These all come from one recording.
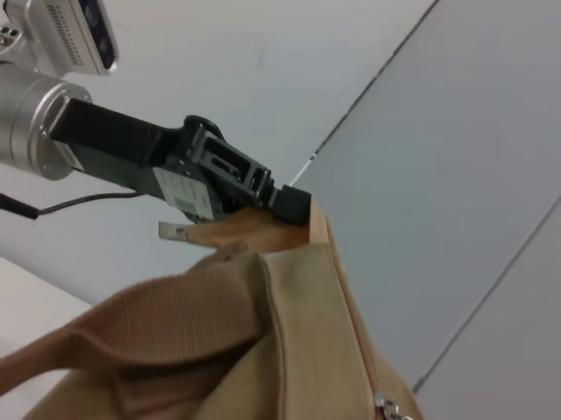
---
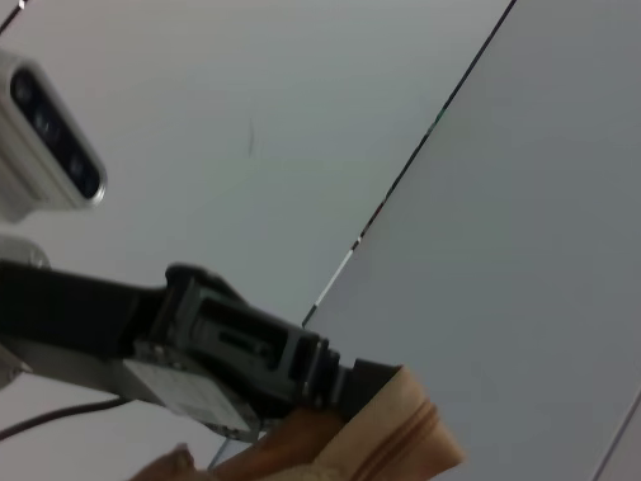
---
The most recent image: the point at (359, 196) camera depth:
0.824 metres
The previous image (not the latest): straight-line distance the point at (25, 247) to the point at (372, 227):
0.458 metres
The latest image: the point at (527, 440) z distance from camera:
0.591 metres
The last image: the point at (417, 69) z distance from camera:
0.822 metres
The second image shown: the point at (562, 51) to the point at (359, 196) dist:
0.253 metres
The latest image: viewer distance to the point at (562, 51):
0.754 metres
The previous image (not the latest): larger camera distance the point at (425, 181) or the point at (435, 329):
The point at (425, 181)
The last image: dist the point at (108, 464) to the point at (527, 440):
0.387 metres
